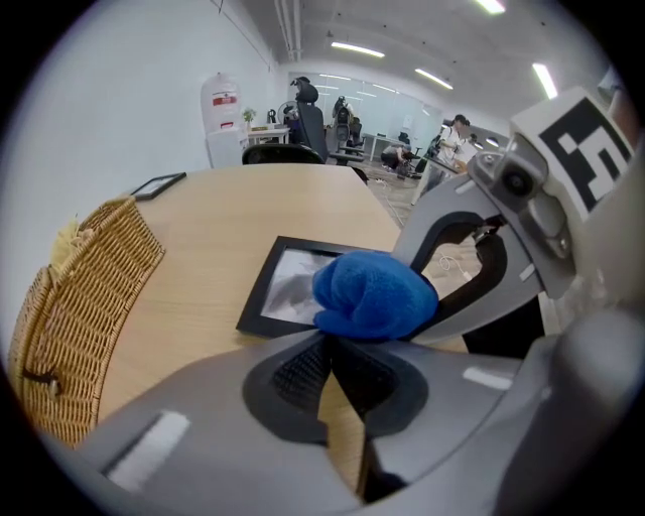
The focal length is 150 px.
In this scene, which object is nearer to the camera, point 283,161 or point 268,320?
point 268,320

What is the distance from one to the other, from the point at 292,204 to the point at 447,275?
1.683 metres

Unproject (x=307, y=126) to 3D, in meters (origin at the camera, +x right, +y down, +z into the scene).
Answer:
(-0.110, -0.913, 0.856)

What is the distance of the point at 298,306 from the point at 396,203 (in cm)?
238.8

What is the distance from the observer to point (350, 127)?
308.5 cm

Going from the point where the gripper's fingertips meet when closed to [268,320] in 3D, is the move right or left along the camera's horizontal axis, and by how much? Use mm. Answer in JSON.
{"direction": "left", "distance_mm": 54}

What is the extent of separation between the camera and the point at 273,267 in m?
0.153

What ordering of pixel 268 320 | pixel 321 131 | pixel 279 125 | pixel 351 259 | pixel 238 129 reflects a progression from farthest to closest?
pixel 279 125 > pixel 321 131 > pixel 238 129 > pixel 268 320 > pixel 351 259

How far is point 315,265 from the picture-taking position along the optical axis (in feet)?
0.530

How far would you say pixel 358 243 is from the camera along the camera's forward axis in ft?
0.667

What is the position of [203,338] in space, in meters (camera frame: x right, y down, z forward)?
(-0.107, 0.071, 0.104)

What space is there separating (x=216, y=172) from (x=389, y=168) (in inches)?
150.60

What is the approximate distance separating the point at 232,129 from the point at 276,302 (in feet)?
4.831

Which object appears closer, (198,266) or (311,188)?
(198,266)

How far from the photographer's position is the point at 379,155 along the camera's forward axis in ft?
11.716

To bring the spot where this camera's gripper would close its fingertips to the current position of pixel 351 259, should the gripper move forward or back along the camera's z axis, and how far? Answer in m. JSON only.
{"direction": "back", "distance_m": 0.033}

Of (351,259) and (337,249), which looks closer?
(351,259)

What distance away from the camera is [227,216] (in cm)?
22.1

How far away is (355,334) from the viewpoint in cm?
8.9

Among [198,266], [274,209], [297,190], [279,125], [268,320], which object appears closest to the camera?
[268,320]

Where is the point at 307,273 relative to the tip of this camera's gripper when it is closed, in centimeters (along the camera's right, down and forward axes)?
(-2.4, -3.7, 4.4)

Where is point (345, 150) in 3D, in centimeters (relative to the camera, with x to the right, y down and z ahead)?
(19.7, -98.3, 121.5)

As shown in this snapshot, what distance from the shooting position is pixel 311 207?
0.837 ft

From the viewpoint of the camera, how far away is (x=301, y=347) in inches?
3.29

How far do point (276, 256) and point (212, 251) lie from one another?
0.302 feet

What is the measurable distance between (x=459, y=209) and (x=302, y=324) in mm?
141

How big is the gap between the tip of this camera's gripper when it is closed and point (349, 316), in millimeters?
42
